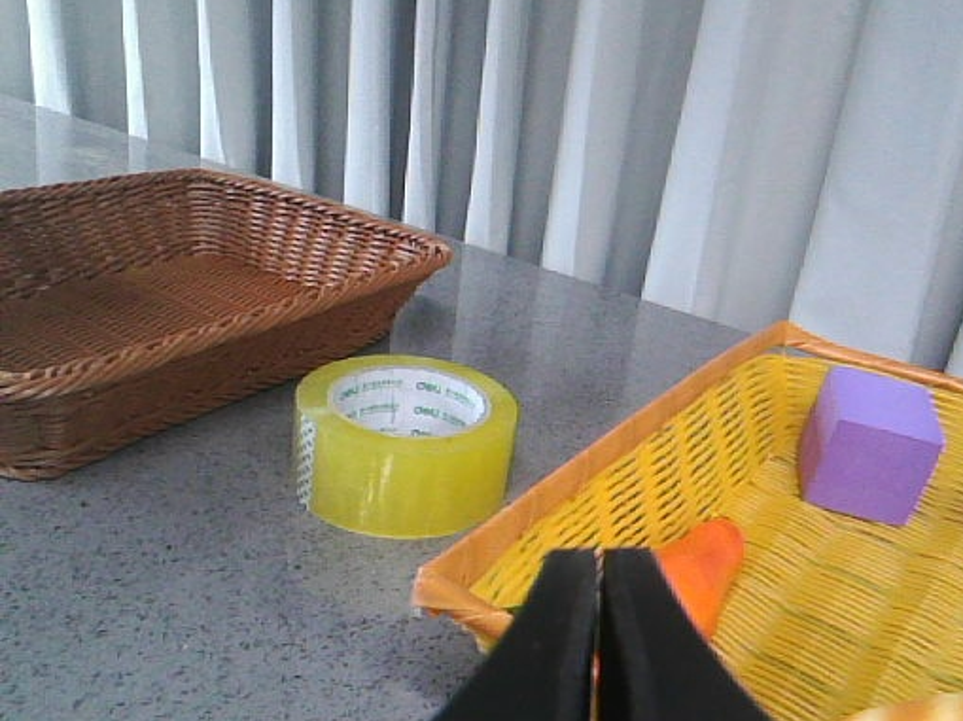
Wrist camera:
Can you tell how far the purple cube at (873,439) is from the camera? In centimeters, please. 49.4
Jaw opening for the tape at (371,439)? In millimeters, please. 104
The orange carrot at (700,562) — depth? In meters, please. 0.398
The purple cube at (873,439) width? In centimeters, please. 7.6
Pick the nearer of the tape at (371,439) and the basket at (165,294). tape
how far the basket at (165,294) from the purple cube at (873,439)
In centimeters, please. 46.6
